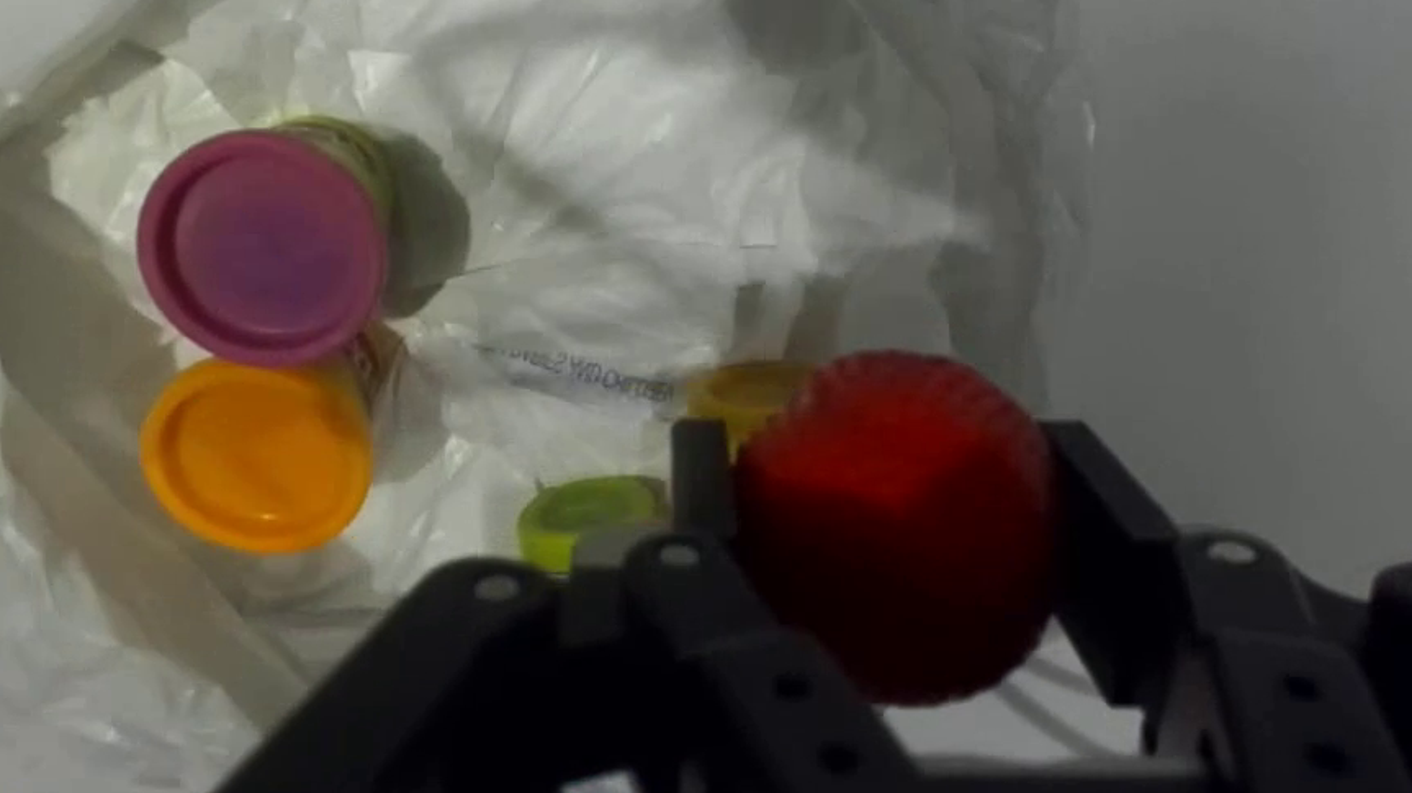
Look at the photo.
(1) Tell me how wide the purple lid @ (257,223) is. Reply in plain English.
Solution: To fit around the purple lid @ (257,223), the fingers should spread 2.0 in.
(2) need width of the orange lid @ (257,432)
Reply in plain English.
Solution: For the orange lid @ (257,432), the width is 2.0 in.
